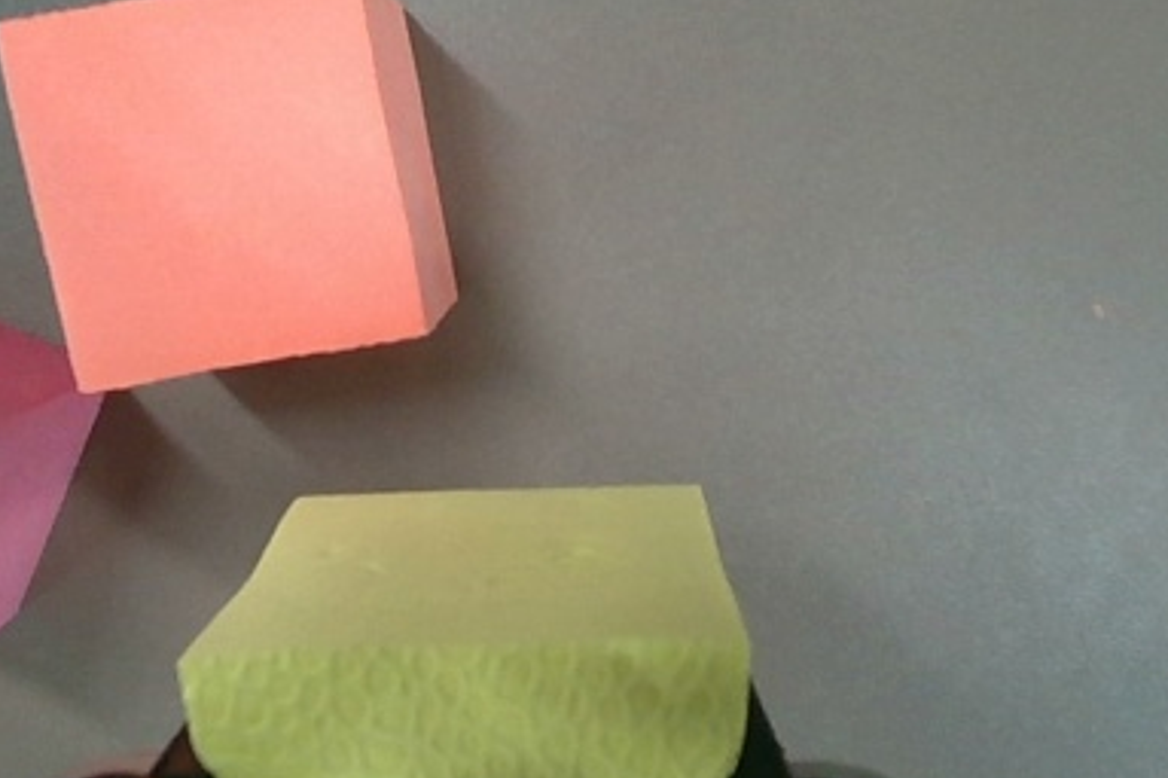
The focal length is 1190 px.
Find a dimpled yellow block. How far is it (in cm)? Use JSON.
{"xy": [465, 706], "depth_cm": 12.1}
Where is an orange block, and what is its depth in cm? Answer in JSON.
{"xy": [227, 157], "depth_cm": 19.1}
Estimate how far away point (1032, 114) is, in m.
0.249
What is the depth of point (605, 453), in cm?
25.5
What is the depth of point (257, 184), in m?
0.192
